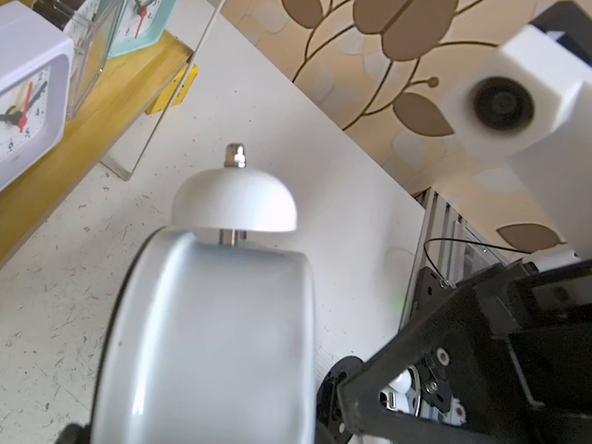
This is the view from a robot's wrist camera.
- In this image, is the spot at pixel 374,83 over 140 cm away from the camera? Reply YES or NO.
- NO.
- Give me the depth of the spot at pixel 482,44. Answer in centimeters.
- 70.3 cm.
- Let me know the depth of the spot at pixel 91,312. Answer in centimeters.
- 31.4 cm.
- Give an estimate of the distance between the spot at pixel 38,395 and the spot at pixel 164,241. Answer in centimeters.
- 26.3 cm.
